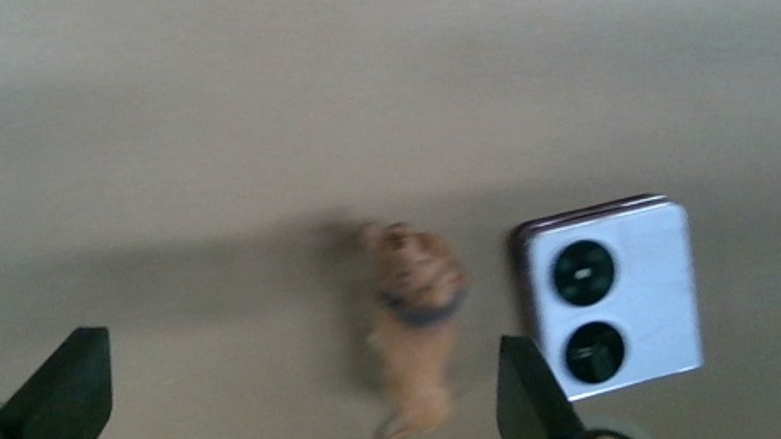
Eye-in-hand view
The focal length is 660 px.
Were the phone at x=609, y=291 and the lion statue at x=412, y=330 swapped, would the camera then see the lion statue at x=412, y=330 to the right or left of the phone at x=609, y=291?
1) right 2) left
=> 1) right
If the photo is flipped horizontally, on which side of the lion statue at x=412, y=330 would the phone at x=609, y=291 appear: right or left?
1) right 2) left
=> 2) left
